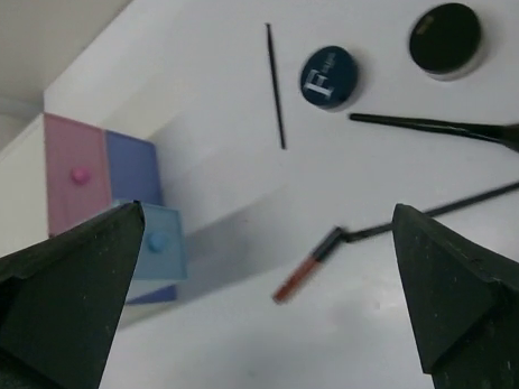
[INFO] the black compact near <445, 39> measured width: 2.4 inches
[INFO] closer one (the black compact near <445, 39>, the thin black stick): the black compact
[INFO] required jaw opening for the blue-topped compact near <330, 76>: 2.5 inches
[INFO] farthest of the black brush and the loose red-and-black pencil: the loose red-and-black pencil
